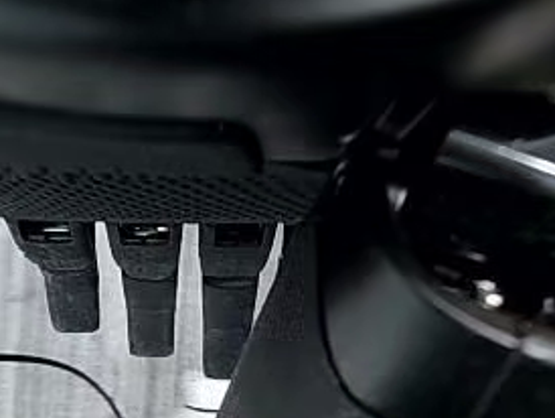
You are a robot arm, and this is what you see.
How much further away from here is pixel (150, 260) than pixel (69, 159) (m)?
=> 0.061 m.
Can you tell how far pixel (197, 145) is from the camera (m)?
=> 0.063 m.
Tell me the distance between the camera and pixel (67, 362). Report lengths in m.
=> 0.598 m.
Between pixel (104, 214) and pixel (47, 122), which is further from where the shot was taken?
=> Pixel (104, 214).
